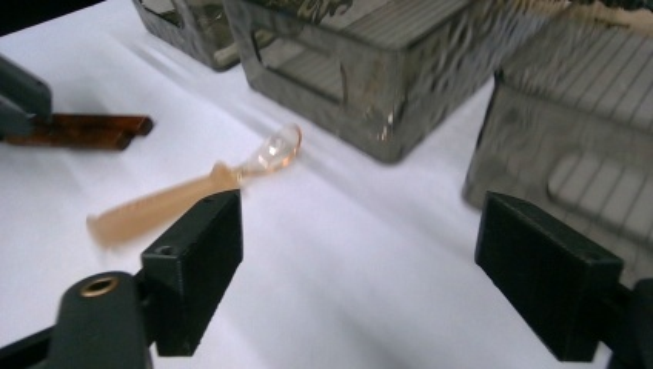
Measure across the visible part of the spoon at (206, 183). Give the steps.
Real size ≈ 13.0 cm
Edge pixels: (93, 235), (300, 140)
Size in the image = √((300 - 93)² + (235 - 140)²) = 228 px
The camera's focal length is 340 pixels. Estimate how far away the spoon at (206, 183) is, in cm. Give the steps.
Distance = focal length · real size / size in the image = 340 · 13.0 / 228 = 19.4 cm
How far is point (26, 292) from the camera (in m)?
0.174
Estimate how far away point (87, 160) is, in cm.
23.8
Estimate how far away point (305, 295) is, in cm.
15.8
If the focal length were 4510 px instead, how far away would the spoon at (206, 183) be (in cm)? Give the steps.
Distance = focal length · real size / size in the image = 4510 · 13.0 / 228 = 257.1 cm
